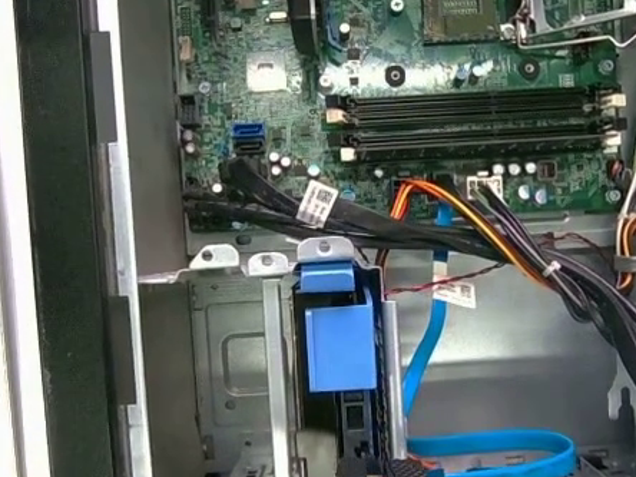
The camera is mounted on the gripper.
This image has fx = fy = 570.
Operator: Estimate how far from the lens the surface at <431, 334> is.
Robot: About 26.1 cm.
Operator: Checking: how far is the disk at pixel <337, 348> from my camera right now?
Robot: Approximately 17.5 cm.
Operator: Less than 79 cm from the camera: is that where the surface at <550, 245> is? Yes or no?
Robot: Yes.
Operator: Can you see whether the surface at <371, 191> or the surface at <129, 297> is farther from the camera?
Robot: The surface at <371, 191> is farther.
Operator: What depth would a depth sensor at the camera report for the surface at <443, 411>?
Robot: Roughly 33.1 cm.
Operator: Tell me the distance between the camera and the surface at <80, 473>.
Robot: Its depth is about 15.9 cm.
Operator: Tell me how far into the scene the surface at <248, 186> sits, measured from the camera.
Robot: About 26.2 cm.
